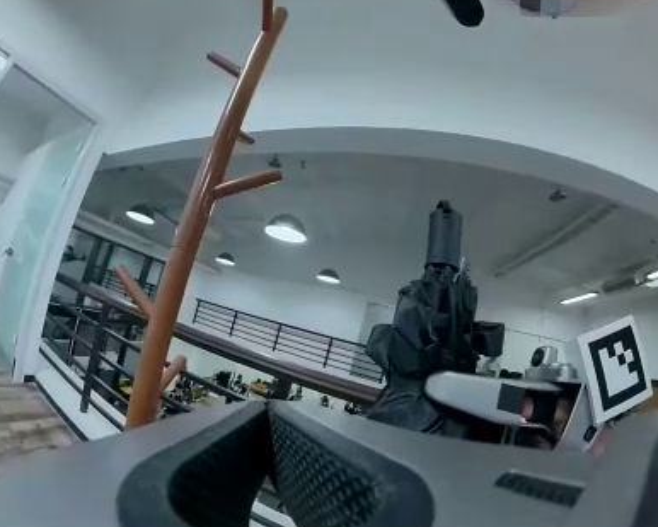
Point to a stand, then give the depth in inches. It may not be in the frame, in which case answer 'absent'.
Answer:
column 195, row 212, 11.4 inches
